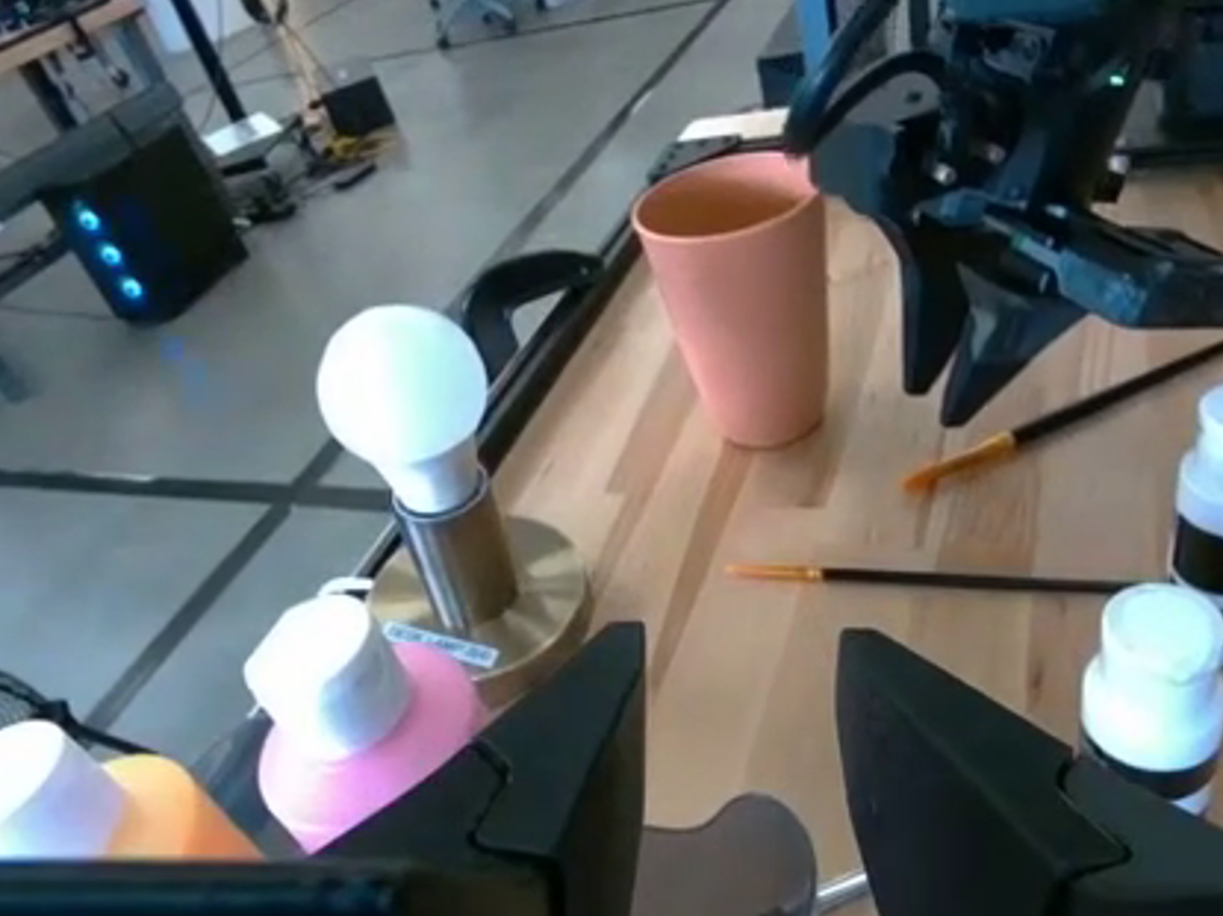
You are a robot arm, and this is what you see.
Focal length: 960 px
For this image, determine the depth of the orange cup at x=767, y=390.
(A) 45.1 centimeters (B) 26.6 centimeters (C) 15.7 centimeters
A
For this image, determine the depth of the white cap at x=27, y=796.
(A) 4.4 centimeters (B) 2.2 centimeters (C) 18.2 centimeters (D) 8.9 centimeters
C
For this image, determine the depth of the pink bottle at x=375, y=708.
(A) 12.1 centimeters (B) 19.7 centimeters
B
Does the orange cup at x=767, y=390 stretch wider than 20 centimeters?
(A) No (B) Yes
A
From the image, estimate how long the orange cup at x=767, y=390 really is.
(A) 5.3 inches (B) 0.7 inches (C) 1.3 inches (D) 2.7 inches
A
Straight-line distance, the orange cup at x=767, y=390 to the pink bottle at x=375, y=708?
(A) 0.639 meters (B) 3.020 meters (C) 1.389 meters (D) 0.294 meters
D
